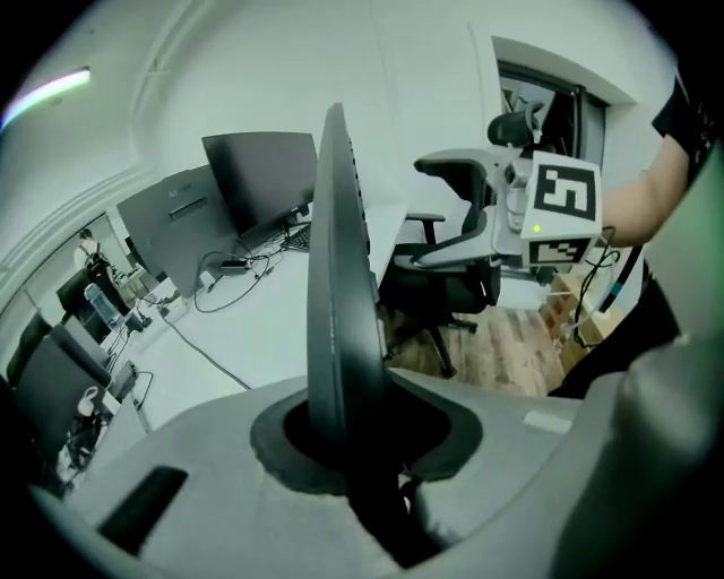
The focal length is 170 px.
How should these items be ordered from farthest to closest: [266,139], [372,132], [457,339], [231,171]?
[457,339] > [372,132] > [266,139] > [231,171]

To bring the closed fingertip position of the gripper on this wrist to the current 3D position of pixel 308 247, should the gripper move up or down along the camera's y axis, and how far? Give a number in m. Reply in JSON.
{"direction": "up", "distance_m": 0.193}

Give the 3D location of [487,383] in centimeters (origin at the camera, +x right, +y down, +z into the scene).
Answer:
(71.8, 56.4, 77.7)

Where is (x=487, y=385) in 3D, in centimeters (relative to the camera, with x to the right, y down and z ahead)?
(71.4, 56.8, 77.1)

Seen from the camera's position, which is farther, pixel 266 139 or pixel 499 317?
pixel 499 317

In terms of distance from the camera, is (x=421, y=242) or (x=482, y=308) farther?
(x=421, y=242)

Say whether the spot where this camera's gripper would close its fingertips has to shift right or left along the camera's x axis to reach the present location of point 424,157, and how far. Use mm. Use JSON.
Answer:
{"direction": "right", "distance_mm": 73}

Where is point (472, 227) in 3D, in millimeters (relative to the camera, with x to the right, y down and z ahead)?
(516, -276, 699)

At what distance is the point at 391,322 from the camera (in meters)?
1.23

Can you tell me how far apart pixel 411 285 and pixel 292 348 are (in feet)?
1.89

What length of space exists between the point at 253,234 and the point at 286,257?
0.24m

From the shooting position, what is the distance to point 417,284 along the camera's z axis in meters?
0.72

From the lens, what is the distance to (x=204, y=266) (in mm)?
470

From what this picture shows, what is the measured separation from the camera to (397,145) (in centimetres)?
82.1

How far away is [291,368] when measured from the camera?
0.827ft

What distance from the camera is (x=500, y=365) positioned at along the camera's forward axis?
0.83 meters

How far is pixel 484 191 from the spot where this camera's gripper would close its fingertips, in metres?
0.21

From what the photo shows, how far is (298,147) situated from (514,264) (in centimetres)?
95.9

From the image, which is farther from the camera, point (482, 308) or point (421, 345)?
point (421, 345)

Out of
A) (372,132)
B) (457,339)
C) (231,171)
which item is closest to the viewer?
(231,171)

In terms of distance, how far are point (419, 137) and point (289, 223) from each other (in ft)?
2.87

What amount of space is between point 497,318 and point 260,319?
1.49 m

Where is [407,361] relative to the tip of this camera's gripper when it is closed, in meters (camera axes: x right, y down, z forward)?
(0.273, 0.413, 0.881)

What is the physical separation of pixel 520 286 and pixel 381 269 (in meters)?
1.67

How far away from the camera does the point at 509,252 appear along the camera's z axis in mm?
126

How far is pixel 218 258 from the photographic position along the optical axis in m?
0.52

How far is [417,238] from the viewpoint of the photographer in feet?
3.61
